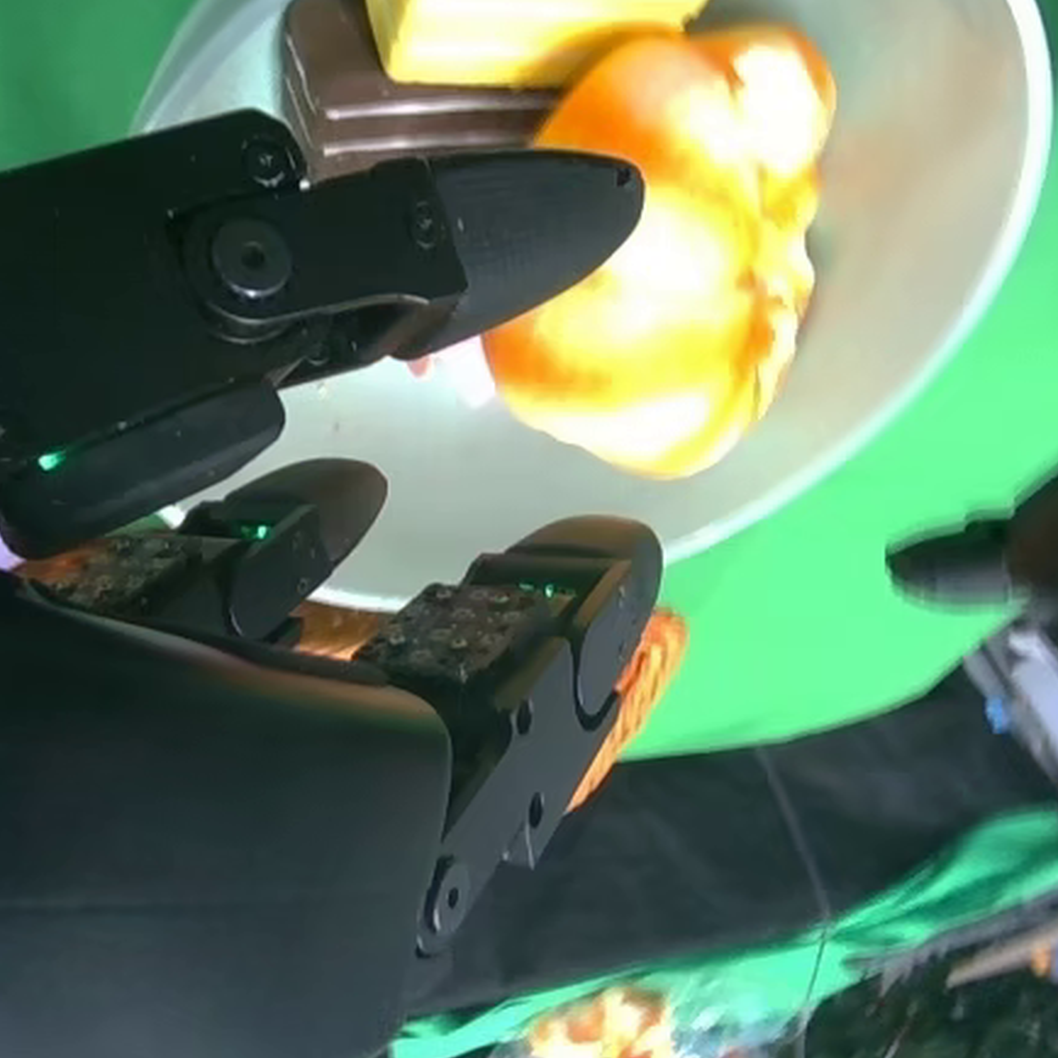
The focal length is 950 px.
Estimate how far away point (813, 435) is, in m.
0.266
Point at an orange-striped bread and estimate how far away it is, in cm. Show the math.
Position in the image: (676, 281)
Edge pixels: (609, 462), (722, 34)
Size in pixels = √((722 - 609)² + (462 - 34)²) = 443 px
Physical size ≈ 9.8 cm
Depth = focal length × physical size / size in pixels = 950 × 9.8 / 443 = 21.0 cm
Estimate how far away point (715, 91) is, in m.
0.201
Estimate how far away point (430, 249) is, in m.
0.090
